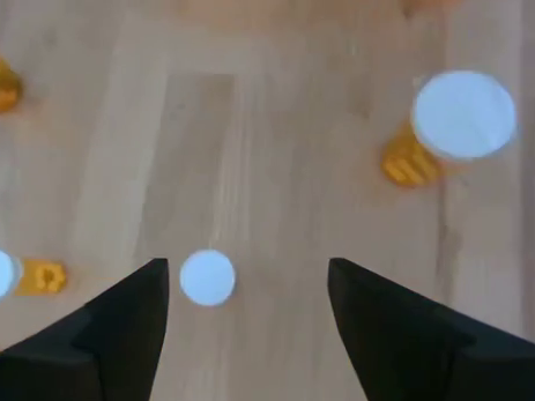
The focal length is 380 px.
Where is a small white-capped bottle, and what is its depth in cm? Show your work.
Location: (207, 277)
Endpoints: (179, 277), (235, 277)
Span in pixels = 235 - 179 = 56 px
Real span ≈ 2.6 cm
Depth = focal length · real span / span in pixels = 380 · 2.6 / 56 = 17.6 cm
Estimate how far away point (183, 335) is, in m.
0.23
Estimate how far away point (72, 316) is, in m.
0.07
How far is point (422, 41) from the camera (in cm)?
25.1
